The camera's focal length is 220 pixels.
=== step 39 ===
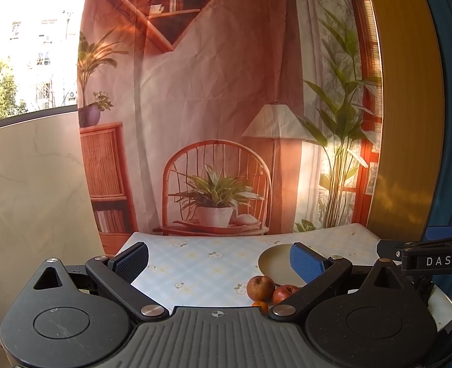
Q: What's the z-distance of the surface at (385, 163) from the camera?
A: 78.0 centimeters.
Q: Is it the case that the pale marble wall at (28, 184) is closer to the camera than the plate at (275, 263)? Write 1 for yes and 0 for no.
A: 0
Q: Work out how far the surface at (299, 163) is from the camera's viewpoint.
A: 80.4 centimeters.
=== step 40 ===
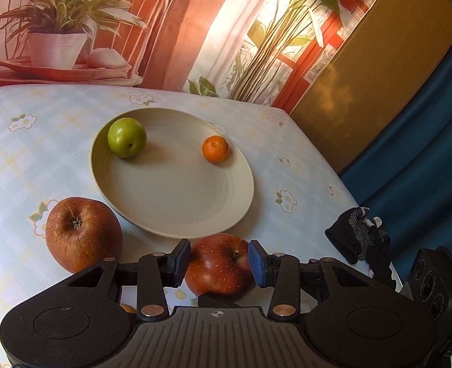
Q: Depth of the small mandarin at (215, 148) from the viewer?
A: 28.5 centimeters.
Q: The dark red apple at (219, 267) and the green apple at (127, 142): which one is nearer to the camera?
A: The dark red apple.
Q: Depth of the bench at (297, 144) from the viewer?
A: 47.7 centimeters.
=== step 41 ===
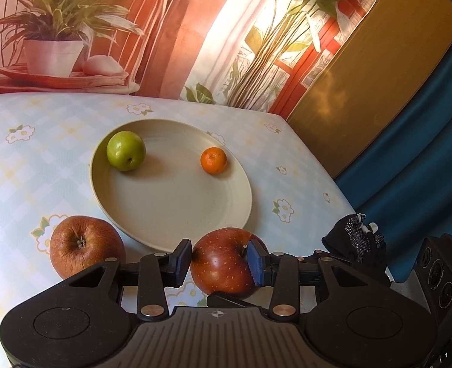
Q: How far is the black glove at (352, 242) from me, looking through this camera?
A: 33.7 centimeters.
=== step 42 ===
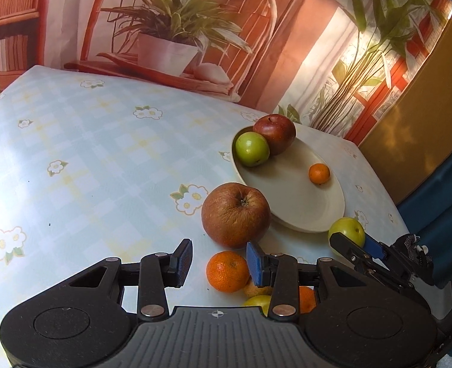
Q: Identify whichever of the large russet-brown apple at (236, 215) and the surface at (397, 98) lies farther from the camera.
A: The surface at (397, 98).
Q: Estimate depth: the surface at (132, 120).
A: 28.7 centimeters.
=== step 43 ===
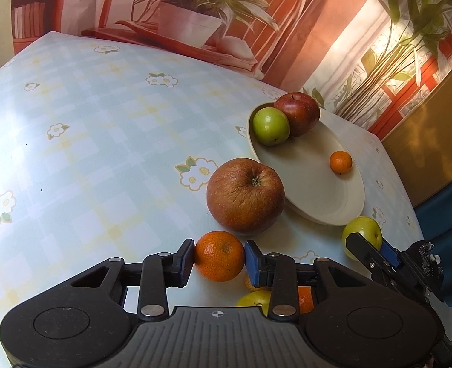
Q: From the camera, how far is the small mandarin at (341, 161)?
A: 29.2 centimeters.
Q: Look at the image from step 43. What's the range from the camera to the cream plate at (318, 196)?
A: 26.7 centimeters.
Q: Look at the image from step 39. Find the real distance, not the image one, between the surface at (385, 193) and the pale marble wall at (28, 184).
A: 158.0 centimeters.
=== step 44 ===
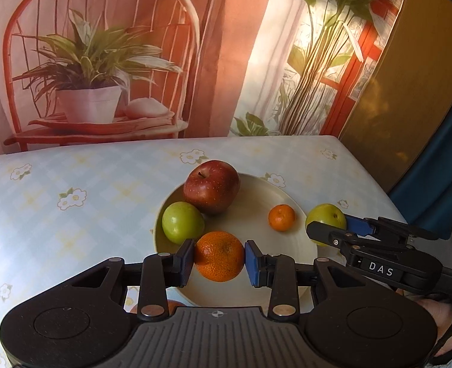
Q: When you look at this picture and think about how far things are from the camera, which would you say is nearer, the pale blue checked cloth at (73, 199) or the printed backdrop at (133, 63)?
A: The pale blue checked cloth.
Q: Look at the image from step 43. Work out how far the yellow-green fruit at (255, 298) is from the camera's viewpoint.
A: 13.9 centimeters.
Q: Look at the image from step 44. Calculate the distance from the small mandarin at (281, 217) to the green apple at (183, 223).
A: 12.3 centimeters.
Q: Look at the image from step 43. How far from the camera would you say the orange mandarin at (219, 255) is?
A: 13.3 centimeters.
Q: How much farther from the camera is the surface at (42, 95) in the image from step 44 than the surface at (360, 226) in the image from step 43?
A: 11.3 centimeters.
